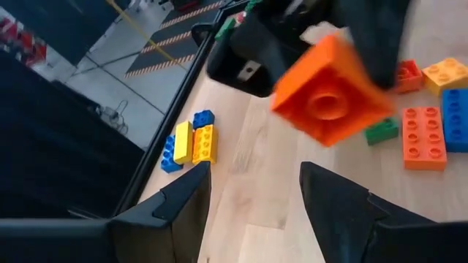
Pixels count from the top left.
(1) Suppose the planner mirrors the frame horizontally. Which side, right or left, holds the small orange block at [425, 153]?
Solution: Left.
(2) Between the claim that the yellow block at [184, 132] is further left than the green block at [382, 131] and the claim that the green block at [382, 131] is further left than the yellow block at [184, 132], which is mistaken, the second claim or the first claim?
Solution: The second claim.
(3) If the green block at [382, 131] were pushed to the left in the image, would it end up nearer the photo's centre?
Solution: Yes.
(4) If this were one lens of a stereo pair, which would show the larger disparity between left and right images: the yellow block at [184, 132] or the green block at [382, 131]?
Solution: The green block.
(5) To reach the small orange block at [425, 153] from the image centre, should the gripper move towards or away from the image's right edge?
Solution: Towards.
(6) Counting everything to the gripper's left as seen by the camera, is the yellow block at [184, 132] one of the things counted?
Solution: Yes.
